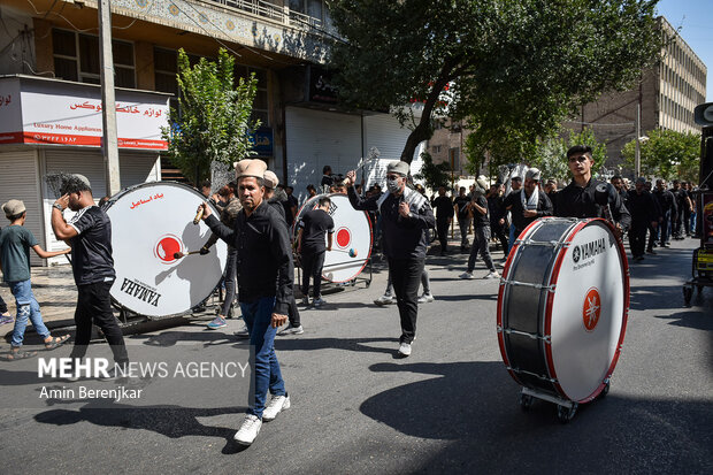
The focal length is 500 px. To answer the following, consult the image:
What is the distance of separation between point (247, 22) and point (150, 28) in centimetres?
300

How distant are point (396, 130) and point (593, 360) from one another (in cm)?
2131

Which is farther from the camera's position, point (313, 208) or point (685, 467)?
point (313, 208)

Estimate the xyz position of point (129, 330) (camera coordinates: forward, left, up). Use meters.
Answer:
(6.80, 3.07, -1.26)

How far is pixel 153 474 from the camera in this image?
3189mm

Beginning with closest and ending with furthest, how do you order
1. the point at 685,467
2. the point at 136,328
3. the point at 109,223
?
the point at 685,467 < the point at 109,223 < the point at 136,328

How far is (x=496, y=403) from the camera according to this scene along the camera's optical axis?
411 centimetres

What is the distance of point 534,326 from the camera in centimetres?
331

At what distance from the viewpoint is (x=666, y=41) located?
51.5 feet

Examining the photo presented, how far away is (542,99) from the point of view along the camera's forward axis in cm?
1388

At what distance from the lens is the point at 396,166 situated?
5520 millimetres

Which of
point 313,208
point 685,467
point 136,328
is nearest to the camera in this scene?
point 685,467

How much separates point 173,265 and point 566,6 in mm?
11909

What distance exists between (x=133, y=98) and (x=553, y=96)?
11632mm

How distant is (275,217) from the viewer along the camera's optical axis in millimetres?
3730

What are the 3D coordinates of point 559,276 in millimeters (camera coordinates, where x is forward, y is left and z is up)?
(3260, -1314, -253)

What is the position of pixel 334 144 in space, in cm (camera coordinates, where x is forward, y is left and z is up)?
(2069, 92, 383)

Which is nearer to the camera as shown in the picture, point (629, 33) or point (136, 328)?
point (136, 328)

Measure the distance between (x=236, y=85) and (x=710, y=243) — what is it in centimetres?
1457

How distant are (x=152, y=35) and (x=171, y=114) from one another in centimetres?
404

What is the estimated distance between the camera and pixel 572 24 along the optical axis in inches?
508

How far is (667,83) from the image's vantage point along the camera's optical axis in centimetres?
5503

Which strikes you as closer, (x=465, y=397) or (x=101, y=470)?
(x=101, y=470)
